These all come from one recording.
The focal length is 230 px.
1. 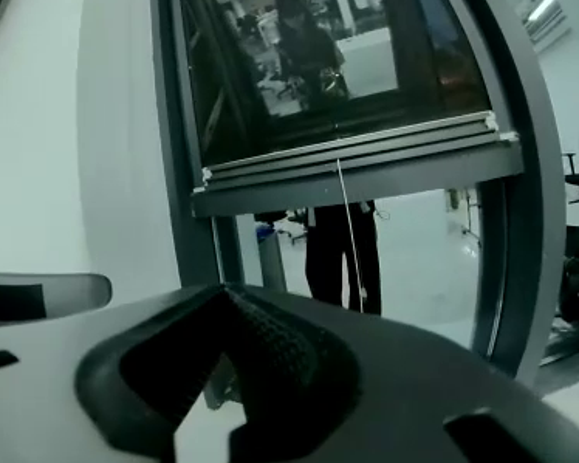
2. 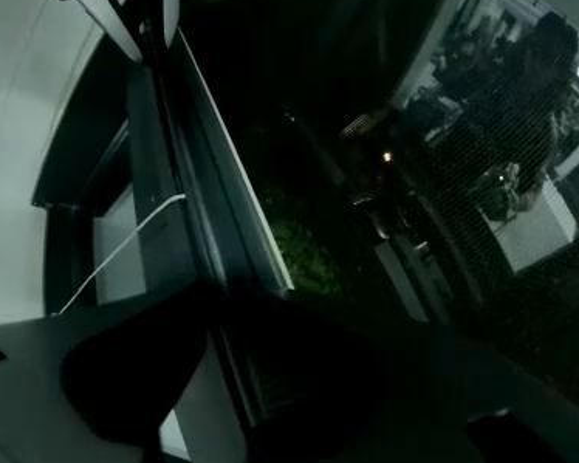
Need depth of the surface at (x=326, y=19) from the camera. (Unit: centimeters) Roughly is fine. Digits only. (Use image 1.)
41
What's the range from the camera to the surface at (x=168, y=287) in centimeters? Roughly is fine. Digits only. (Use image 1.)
47
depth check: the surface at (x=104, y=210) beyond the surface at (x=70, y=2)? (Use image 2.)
Yep.
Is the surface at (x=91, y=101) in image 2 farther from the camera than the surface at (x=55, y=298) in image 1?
Yep.
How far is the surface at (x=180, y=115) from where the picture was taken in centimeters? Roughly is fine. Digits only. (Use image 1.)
51
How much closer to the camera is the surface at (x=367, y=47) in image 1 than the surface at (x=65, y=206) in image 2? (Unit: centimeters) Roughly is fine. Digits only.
7
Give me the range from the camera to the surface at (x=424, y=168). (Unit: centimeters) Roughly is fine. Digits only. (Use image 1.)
43
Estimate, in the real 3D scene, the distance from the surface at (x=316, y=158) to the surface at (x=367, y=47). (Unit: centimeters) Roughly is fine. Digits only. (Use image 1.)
27
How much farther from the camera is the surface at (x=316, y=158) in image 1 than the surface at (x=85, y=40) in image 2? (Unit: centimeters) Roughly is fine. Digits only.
27
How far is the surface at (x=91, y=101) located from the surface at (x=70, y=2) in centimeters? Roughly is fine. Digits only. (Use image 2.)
18
